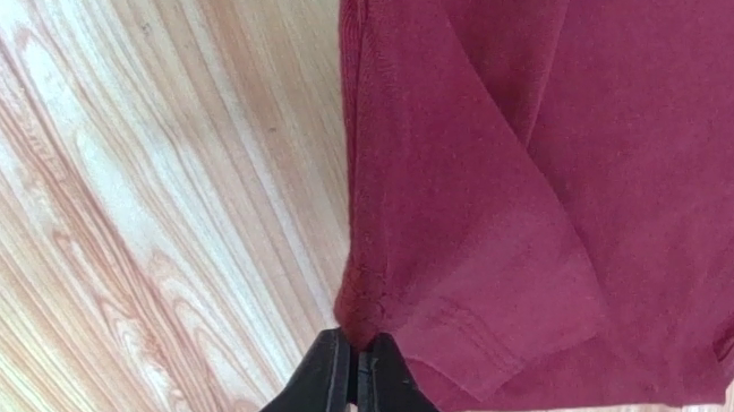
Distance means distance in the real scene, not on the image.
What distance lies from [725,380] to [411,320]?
18.2 cm

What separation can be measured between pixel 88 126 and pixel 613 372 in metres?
0.23

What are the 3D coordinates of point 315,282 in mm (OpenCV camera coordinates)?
(-18, 27, 256)

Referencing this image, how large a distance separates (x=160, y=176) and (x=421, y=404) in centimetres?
14.3

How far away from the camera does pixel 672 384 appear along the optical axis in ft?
1.08

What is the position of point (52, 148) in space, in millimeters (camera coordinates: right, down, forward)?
(-89, -16, 205)

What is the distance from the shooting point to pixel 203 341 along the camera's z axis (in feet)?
0.84

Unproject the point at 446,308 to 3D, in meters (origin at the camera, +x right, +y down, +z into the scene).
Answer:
(0.028, 0.036, 0.254)

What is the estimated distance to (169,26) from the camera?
0.20m

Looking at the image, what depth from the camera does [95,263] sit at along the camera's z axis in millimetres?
227

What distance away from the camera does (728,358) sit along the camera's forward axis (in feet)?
1.10

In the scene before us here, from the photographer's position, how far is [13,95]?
194 mm

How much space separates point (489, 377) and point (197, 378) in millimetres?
113

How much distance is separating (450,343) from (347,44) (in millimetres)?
118

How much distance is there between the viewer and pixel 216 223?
233 mm

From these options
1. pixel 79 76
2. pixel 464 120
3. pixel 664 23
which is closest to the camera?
pixel 79 76

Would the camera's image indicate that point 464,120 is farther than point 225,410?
No

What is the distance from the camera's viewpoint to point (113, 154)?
211 mm

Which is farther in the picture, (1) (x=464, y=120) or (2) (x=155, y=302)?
(2) (x=155, y=302)

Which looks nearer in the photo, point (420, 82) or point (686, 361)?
point (420, 82)

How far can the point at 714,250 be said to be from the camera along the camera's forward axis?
11.87 inches

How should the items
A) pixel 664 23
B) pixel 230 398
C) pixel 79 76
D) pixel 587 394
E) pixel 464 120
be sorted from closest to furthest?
pixel 79 76 < pixel 464 120 < pixel 664 23 < pixel 230 398 < pixel 587 394
